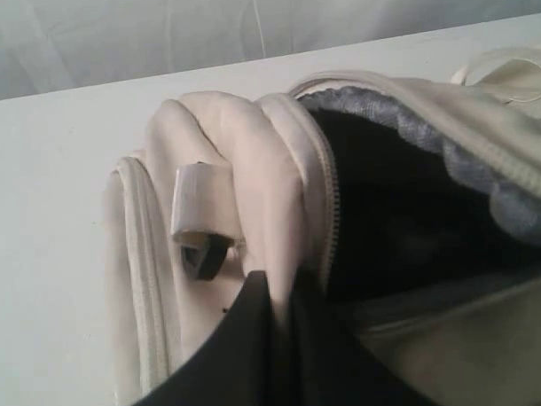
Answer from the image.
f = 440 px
I'm trying to tell which is farther from the camera, the surface at (235,368) or the surface at (43,323).
The surface at (43,323).
I'm trying to tell which is farther from the camera, the surface at (168,26) or the surface at (43,152).
The surface at (168,26).
I'm trying to tell which is farther from the camera, the surface at (82,128) or the surface at (70,183).
The surface at (82,128).
Let me know the depth of the surface at (245,96). Give it in inches.
Approx. 23.4 inches.
what's the real distance the surface at (168,26) to the surface at (70,183)
Give it in inches.
Approx. 12.1 inches.
How distant is the surface at (235,368) from the surface at (245,96) (inches)?
Approx. 21.6 inches.
